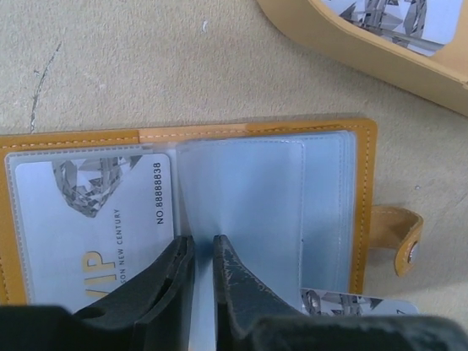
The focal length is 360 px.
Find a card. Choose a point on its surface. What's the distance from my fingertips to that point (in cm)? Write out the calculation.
Where the fingertips would meet: at (202, 243), depth ≈ 14.8 cm
Card: at (93, 214), depth ≈ 13.6 cm
Ahead = object depth - fingertip depth = 13.6 - 14.8 = -1.2 cm
Right of the fingertips ≈ -4.0 cm
Down from the fingertips ≈ -1.3 cm
Straight-line distance = √(ahead² + right² + down²) = √((-1.2)² + (-4.0)² + (-1.3)²) = 4.4 cm
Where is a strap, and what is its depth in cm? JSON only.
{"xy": [396, 223], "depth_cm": 16.6}
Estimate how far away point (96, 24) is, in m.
0.13
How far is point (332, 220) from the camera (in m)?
0.16
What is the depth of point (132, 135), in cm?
13.8
